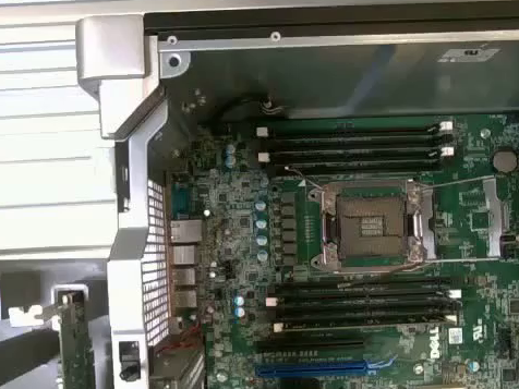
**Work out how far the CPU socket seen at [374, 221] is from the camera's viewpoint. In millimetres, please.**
Close to 354 mm.

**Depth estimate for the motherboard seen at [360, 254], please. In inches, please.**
It's roughly 13.9 in from the lens.

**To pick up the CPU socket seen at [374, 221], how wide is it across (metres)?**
It measures about 0.086 m.

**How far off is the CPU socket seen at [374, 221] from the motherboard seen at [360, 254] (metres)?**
Estimated: 0.030 m.

